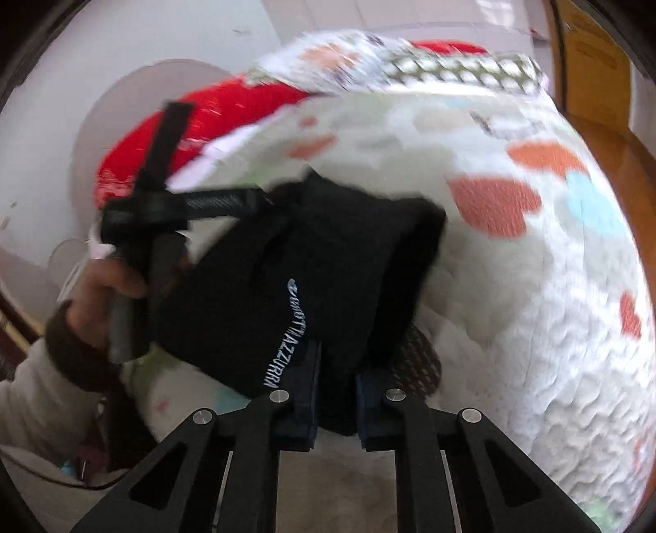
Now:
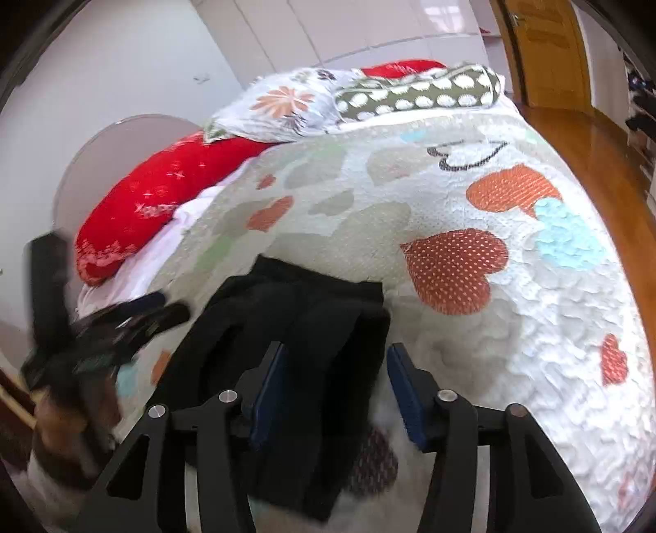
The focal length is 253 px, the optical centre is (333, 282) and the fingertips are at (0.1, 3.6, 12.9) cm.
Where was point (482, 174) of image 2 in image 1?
[520, 141]
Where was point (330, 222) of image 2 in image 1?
[376, 157]
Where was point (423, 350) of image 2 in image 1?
[467, 263]
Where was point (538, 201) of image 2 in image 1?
[570, 173]
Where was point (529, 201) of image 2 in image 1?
[562, 170]
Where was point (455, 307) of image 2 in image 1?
[495, 233]
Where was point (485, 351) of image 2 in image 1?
[522, 274]
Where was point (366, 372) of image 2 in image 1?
[416, 270]
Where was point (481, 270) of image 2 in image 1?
[518, 211]
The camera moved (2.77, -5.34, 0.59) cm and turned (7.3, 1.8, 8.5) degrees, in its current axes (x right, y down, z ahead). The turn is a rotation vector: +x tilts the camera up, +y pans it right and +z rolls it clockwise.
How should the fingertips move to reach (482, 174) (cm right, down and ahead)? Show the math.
Match in image 1: (520, 141)
Lens distortion: too large to triangulate
Depth ~ 23.7 cm
Right of the camera ~ 17.2 cm
Down from the camera ~ -12.6 cm
Offset = (right, down, depth) - fingertips = (17.2, -12.6, 23.7) - (0.1, 3.6, 12.9) = (17.1, -16.2, 10.8) cm
Between the fingers? no
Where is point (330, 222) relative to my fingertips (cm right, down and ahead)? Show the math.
Match in image 1: (376, 157)
Lens distortion: too large to triangulate
Depth ~ 29.9 cm
Right of the camera = (x - centre x) * depth / focal length = (330 - 333) * 29.9 / 253 = -0.4 cm
Down from the camera = (y - centre y) * depth / focal length = (222 - 282) * 29.9 / 253 = -7.1 cm
Offset = (right, down, depth) - fingertips = (-0.4, -7.1, 29.9) - (0.1, 3.6, 12.9) = (-0.5, -10.7, 17.0) cm
Between the fingers? no
